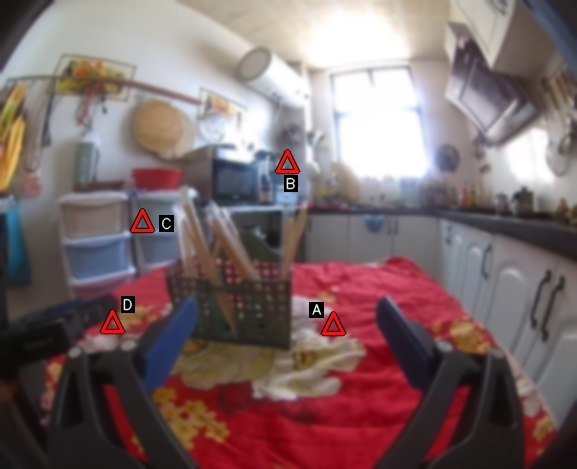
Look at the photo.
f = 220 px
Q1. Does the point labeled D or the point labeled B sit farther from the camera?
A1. the point labeled B

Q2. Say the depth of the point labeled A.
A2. 326 mm

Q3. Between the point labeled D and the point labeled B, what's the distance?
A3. 2275 mm

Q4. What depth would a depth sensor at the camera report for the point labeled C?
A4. 848 mm

